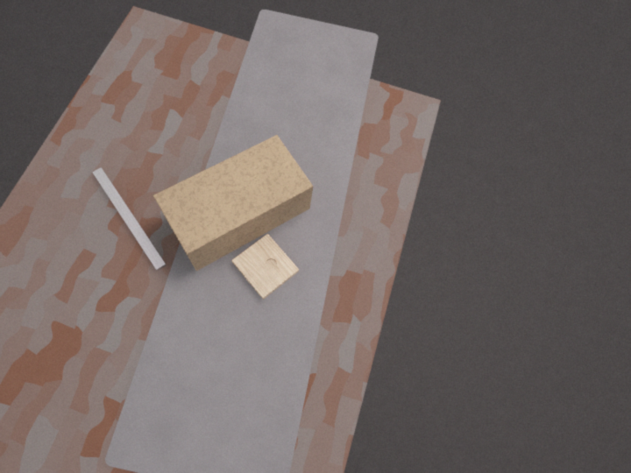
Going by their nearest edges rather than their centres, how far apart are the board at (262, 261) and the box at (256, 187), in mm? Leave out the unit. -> 5
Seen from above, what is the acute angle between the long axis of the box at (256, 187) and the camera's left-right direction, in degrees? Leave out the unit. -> 33
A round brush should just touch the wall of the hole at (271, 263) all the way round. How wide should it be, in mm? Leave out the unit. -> 14
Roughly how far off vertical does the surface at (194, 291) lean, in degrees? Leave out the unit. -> 90
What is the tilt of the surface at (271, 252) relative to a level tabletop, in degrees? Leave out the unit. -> 0
